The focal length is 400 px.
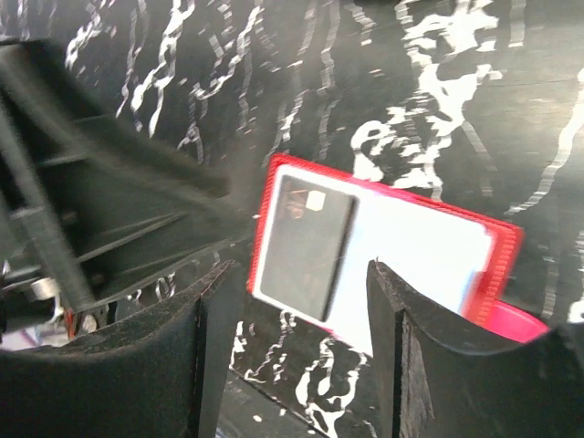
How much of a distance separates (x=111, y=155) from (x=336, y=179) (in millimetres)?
128

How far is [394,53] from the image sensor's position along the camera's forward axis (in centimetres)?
21.9

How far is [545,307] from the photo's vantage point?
0.623ft

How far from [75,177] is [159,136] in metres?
0.186

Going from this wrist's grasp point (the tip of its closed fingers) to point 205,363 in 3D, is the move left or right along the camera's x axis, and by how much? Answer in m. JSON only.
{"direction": "left", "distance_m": 0.024}

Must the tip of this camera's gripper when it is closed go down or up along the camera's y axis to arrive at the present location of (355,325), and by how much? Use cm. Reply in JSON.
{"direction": "down", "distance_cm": 4.7}

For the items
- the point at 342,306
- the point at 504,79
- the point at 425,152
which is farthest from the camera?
the point at 342,306

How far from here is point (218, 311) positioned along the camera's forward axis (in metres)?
0.107

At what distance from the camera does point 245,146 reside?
0.288m

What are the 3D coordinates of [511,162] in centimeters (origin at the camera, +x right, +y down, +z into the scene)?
(11.1, -2.8, 19.2)

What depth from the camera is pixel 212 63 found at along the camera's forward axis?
0.296m

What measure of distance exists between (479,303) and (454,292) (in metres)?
0.013

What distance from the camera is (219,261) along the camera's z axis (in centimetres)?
31.7

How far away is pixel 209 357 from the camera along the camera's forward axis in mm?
98

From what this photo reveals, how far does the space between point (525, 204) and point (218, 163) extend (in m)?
0.209

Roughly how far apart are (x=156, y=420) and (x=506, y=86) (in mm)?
204

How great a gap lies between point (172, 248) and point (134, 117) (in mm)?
207

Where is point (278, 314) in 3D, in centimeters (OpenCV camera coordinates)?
(-0.9, 6.9, 28.9)

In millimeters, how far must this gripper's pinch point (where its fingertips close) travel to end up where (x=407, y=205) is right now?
95

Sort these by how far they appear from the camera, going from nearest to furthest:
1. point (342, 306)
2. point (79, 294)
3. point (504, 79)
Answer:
point (79, 294) → point (504, 79) → point (342, 306)

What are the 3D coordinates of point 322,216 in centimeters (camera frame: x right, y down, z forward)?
(1.9, -0.1, 24.4)

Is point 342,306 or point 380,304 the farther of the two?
point 342,306

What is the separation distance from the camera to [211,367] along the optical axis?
0.099 metres

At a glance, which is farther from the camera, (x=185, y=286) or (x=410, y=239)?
(x=185, y=286)

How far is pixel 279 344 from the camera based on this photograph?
0.291 metres

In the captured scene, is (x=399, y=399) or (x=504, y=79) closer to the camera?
(x=399, y=399)

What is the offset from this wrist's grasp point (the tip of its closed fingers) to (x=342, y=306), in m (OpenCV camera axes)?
(0.028, 0.035, 0.096)
